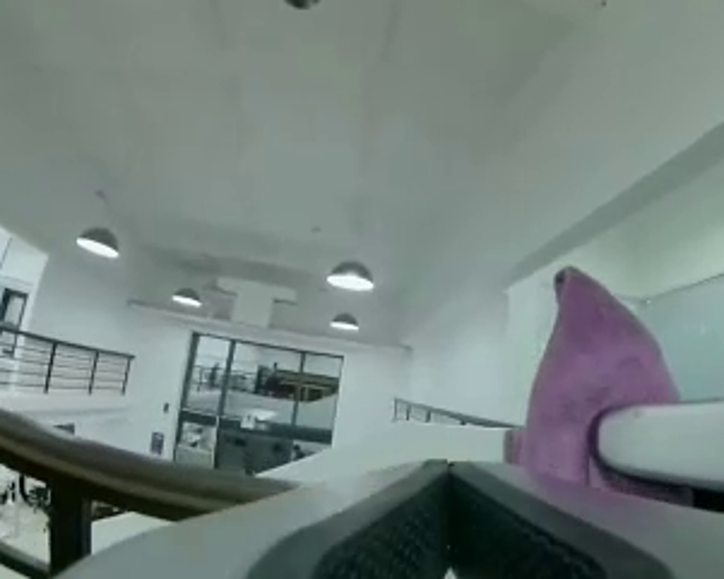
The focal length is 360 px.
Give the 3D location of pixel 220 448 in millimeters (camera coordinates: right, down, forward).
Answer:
(-3145, 3384, 7567)

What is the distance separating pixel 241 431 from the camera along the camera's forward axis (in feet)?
25.15

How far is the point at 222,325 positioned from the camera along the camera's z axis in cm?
782.3

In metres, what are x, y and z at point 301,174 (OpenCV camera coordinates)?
(-0.759, -1.404, 4.421)

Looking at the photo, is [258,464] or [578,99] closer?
[578,99]

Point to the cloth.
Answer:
[595, 378]

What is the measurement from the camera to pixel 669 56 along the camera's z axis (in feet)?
3.58

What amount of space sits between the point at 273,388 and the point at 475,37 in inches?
290.86

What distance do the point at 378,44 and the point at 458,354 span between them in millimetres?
3620

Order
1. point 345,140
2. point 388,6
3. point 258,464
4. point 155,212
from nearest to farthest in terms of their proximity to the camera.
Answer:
1. point 388,6
2. point 345,140
3. point 155,212
4. point 258,464

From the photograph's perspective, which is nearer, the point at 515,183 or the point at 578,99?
the point at 578,99

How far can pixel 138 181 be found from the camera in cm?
498.8

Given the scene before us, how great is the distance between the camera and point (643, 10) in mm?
1248

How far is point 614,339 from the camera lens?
5.48 inches

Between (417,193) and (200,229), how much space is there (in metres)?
3.89

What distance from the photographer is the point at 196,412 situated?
7688mm

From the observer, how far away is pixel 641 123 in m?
1.29

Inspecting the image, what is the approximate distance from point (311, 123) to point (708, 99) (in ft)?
11.19
